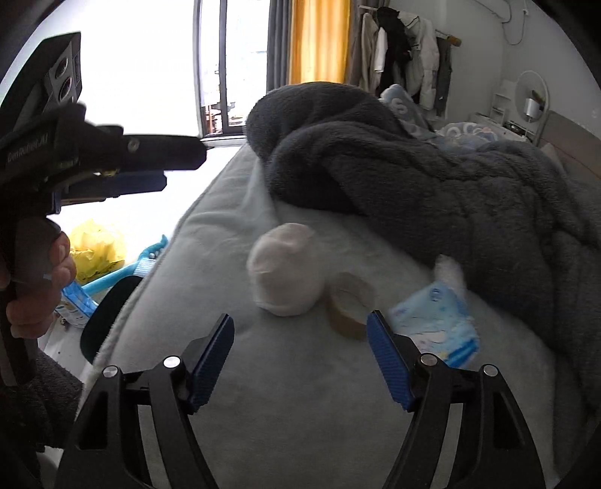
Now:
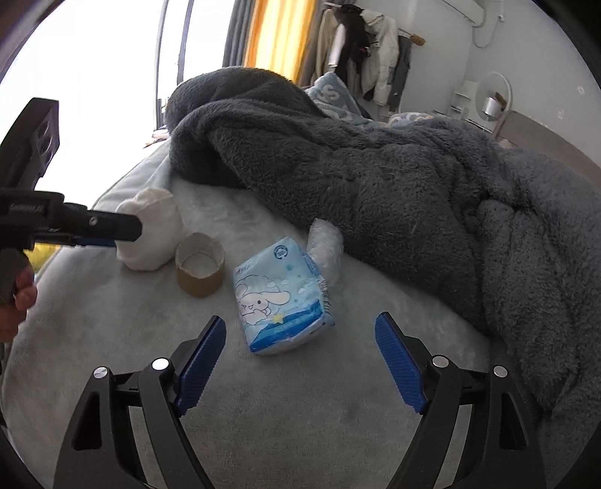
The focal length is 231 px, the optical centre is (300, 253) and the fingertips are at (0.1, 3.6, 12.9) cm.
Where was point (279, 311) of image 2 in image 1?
[442, 349]
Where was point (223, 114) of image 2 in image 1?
[344, 140]
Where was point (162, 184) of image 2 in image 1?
[269, 209]
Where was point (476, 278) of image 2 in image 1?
[552, 304]
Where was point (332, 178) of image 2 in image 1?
[453, 216]
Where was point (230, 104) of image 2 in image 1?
[347, 129]
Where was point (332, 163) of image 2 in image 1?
[447, 198]
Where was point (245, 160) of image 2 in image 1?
[373, 193]
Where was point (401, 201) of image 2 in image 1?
[506, 239]
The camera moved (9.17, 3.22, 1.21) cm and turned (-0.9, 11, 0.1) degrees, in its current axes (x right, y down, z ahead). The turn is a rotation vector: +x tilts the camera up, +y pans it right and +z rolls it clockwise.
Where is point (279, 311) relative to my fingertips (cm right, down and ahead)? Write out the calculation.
Match in image 1: (442, 349)
Lens distortion: too large to triangulate
Depth ≈ 14.6 cm
Right of the camera = (x − centre x) × depth ÷ focal length = (279 − 300) × 14.6 ÷ 231 = -1.3 cm
Down from the camera = (y − centre y) × depth ÷ focal length = (311 − 253) × 14.6 ÷ 231 = 3.7 cm
Offset = (right, down, depth) − fingertips = (-1.3, 3.7, 14.6) − (0.1, 3.6, 12.9) = (-1.4, 0.1, 1.7) cm
Between the fingers? no
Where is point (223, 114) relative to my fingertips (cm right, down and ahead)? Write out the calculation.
Match in image 1: (344, 140)
Lens distortion: too large to triangulate
Depth ≈ 21.8 cm
Right of the camera ≈ -8.8 cm
Down from the camera ≈ -15.9 cm
Offset = (right, down, depth) − fingertips = (-8.8, -15.9, 21.8) − (0.1, 3.6, 12.9) = (-8.9, -19.5, 8.9) cm
Between the fingers? no
